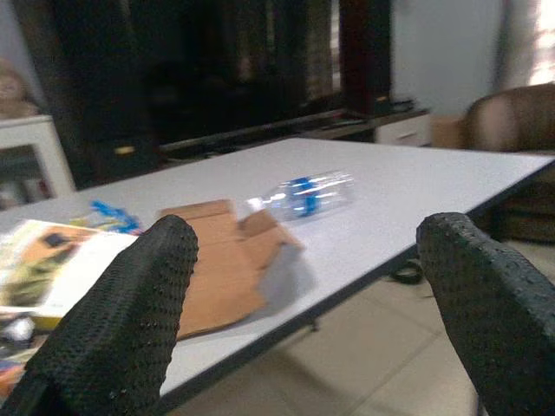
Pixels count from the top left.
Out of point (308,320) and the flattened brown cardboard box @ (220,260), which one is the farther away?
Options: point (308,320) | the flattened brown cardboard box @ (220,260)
the flattened brown cardboard box @ (220,260)
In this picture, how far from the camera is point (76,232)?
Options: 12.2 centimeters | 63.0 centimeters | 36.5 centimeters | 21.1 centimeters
36.5 centimeters
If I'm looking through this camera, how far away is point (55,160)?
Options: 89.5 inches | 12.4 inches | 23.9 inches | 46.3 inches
46.3 inches
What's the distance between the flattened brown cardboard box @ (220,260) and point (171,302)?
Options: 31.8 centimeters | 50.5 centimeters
31.8 centimeters
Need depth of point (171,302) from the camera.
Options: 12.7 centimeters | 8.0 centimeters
8.0 centimeters
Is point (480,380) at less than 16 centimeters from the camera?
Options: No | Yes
Yes
